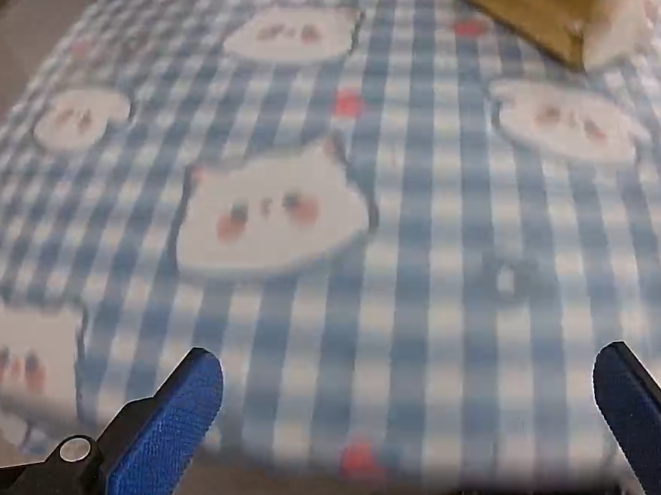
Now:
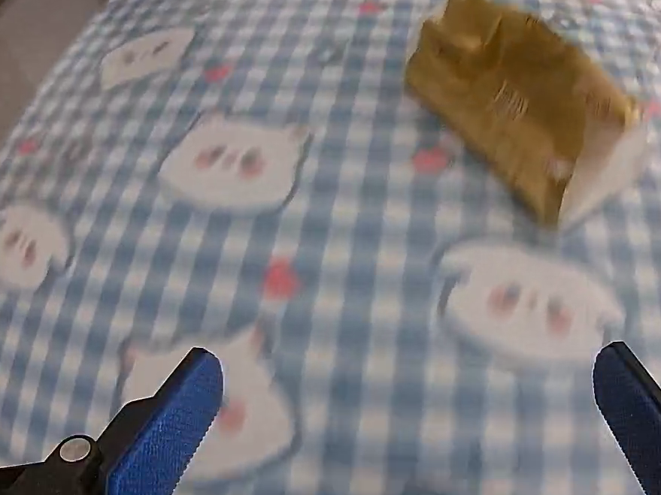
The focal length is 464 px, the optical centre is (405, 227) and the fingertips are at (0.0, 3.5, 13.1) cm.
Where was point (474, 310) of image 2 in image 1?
[523, 123]
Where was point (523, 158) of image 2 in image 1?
[546, 23]
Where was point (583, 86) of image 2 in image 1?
out of view
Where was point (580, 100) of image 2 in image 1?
out of view
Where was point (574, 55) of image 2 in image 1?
out of view
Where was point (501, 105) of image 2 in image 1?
out of view
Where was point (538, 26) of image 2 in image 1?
out of view
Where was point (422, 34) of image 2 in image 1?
out of view
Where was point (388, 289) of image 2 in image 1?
[446, 108]
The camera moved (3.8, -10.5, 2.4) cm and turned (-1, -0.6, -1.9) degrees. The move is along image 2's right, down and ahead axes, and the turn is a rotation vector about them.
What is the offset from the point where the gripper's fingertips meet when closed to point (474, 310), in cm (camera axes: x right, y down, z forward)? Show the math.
Match in image 1: (523, 123)
Lens distortion: small
Without the rotation = (523, 123) rotated by (1, 0.6, 1.9) degrees = (532, 118)
Shift in y = 118 - 310 = -192 px
Pixels from centre = 118 - 227 = -109 px
Depth = (focal length * move down - pixels from centre * move ahead) / shift = (464 * (-10.5) - (-109) * 2.4) / (-192) = (-4872 - (-261.6)) / (-192) = -4610.4 / (-192) = 24.0 cm
Right of the camera = (x - centre x) * depth / focal length = (474 - 405) * 24.0 / 464 = 3.6 cm
Down from the camera = (y - centre y) * depth / focal length = (310 - 227) * 24.0 / 464 = 4.3 cm
Offset = (right, down, depth) - fingertips = (3.6, 4.3, 24.0) - (0.0, 3.5, 13.1) = (3.6, 0.8, 10.9) cm
Would closing now pinch that exact spot? no
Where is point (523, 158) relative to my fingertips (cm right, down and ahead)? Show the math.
Match in image 1: (546, 23)
Lens distortion: too large to triangulate
Estimated depth ~ 26.6 cm
Right of the camera ~ 6.9 cm
Down from the camera ~ -4.1 cm
Offset = (right, down, depth) - fingertips = (6.9, -4.1, 26.6) - (0.0, 3.5, 13.1) = (6.9, -7.6, 13.5) cm
Would closing now pinch that exact spot? no
